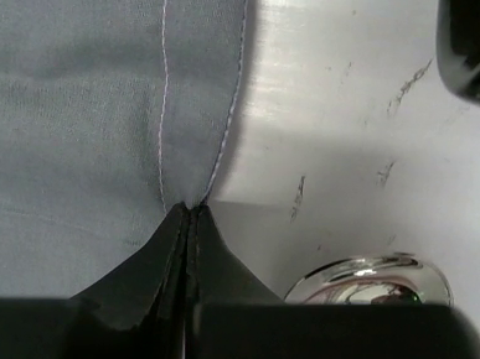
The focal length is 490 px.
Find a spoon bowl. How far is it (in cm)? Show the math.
Location: (370, 280)
Endpoints: (300, 279), (445, 279)
Span in pixels = 445 - 300 = 145 px
Real span ~ 3.5 cm
Distance from the camera = focal length * real span / span in pixels = 490 * 3.5 / 145 = 11.8 cm
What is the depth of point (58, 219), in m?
0.158
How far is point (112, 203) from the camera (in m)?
0.151
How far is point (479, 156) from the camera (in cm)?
12.4
